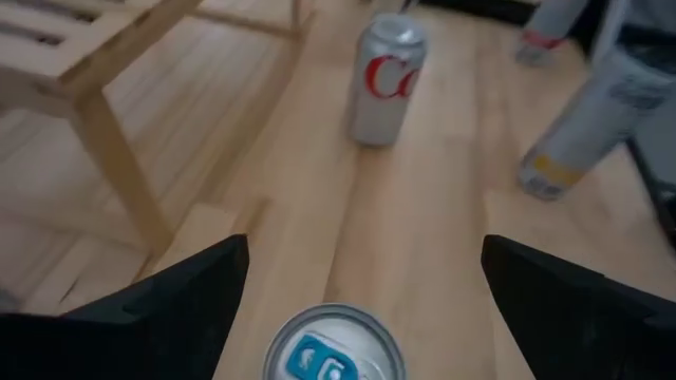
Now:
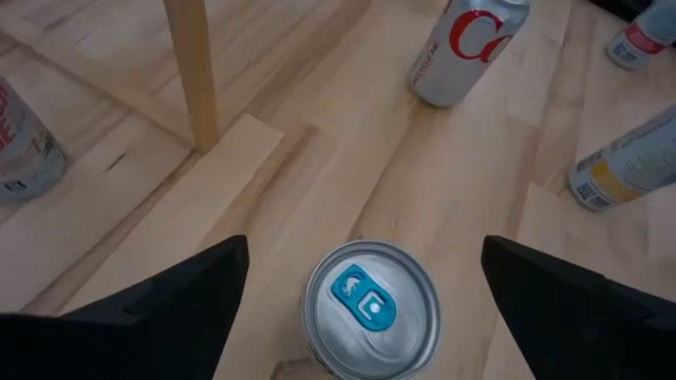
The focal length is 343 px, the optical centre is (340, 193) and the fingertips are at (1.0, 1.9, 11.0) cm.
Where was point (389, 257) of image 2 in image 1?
[345, 316]
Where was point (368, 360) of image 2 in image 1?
out of view
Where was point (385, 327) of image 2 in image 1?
out of view
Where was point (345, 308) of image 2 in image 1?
out of view
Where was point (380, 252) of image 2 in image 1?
[335, 314]
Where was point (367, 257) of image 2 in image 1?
[321, 322]
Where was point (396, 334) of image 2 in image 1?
out of view
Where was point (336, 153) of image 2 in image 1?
[292, 218]
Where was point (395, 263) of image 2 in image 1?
[352, 322]
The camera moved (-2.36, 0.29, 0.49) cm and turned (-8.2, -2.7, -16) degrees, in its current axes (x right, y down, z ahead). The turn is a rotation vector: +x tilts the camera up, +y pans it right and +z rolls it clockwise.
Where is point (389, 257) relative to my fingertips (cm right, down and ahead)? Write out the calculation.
In image 1: (345, 316)
Lens distortion: small
Without the rotation = (345, 316) rotated by (8.2, 2.7, 16) degrees = (334, 262)
Disparity in x = 334 − 389 = -55 px
Pixels from centre = 334 − 340 = -6 px
Depth = (focal length × move right − pixels from centre × move ahead) / disparity = (343 × (-2.36) − (-6) × 0.49) / (-55) = (-809.48 − (-2.94)) / (-55) = -806.54 / (-55) = 14.7 cm
Right of the camera = (x − centre x) × depth / focal length = (389 − 340) × 14.7 / 343 = 2.1 cm
Down from the camera = (y − centre y) × depth / focal length = (257 − 193) × 14.7 / 343 = 2.7 cm
From the fingertips = (right, down, depth) − fingertips = (2.1, 2.7, 14.7) − (1.0, 1.9, 11.0) = (1.1, 0.8, 3.7) cm
If I closed now, would that point be between the fingertips? no
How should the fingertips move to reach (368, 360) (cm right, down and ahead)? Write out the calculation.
In image 1: out of view, so can't triangulate
Estimated depth ≈ 11.8 cm
Right of the camera = (x − centre x) × depth / focal length = (368 − 340) × 11.8 / 343 = 1.0 cm
Down from the camera = (y − centre y) × depth / focal length = (360 − 193) × 11.8 / 343 = 5.7 cm
From the fingertips = (right, down, depth) − fingertips = (1.0, 5.7, 11.8) − (1.0, 1.9, 11.0) = (0.0, 3.8, 0.8) cm
If I closed now, would that point be between the fingertips? no
